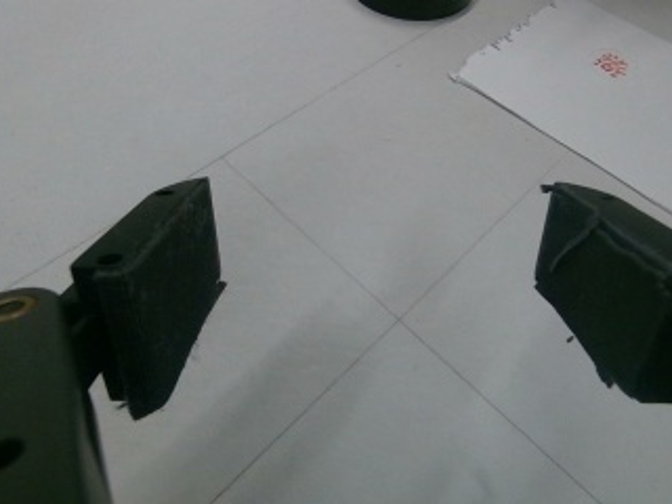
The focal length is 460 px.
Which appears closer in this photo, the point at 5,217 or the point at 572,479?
the point at 572,479

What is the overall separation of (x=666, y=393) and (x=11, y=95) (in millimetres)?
238

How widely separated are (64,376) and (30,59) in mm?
200

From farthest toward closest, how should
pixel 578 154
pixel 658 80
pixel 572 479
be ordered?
pixel 658 80 > pixel 578 154 > pixel 572 479

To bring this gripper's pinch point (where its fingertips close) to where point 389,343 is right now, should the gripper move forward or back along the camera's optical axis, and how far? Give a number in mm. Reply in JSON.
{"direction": "forward", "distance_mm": 32}

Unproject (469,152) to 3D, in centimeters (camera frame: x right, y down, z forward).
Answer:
(5.4, -4.0, 18.3)

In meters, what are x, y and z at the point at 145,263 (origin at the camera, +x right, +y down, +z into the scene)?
(-0.032, 0.002, 0.078)

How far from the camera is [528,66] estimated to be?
0.699 feet

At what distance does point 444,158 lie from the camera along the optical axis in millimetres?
180

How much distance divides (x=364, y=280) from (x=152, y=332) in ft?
0.270

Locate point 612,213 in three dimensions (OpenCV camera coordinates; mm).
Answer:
(51, -7, 83)

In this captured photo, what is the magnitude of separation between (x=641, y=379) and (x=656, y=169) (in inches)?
5.69

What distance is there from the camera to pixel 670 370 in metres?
0.072

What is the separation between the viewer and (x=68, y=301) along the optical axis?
0.250ft

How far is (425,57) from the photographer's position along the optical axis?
214mm

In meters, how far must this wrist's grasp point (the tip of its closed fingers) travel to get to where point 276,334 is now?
0.051

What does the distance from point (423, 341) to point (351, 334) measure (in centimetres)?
2.2

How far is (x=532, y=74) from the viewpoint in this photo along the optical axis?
8.24 inches

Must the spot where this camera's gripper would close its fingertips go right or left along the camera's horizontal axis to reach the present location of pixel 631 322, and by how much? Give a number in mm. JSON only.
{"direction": "right", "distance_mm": 42}

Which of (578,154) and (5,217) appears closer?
(5,217)

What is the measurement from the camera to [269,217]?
16.3 centimetres

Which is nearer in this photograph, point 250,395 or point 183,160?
point 250,395

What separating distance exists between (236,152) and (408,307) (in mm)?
90

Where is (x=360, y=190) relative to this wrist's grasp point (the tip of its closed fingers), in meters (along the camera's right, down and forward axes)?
(0.001, -0.019, 0.063)

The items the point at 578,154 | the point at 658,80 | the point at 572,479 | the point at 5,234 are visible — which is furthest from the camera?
the point at 658,80

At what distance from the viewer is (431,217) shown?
0.165m

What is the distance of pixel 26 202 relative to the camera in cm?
16.2
